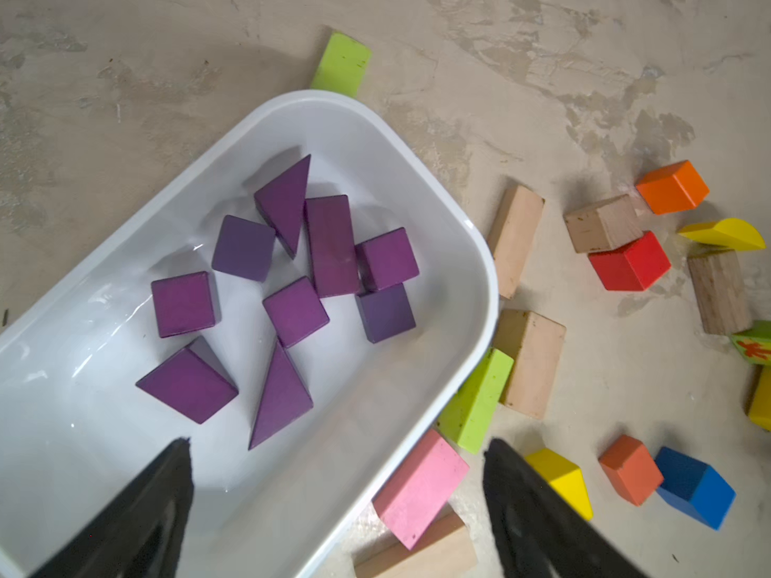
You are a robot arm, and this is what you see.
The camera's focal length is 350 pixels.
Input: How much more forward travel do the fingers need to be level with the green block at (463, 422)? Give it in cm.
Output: 8.6 cm
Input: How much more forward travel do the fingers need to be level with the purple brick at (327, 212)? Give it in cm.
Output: 14.6 cm
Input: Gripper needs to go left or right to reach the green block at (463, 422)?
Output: right
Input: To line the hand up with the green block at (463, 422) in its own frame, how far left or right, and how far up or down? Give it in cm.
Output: right: 7.6 cm and down: 9.5 cm
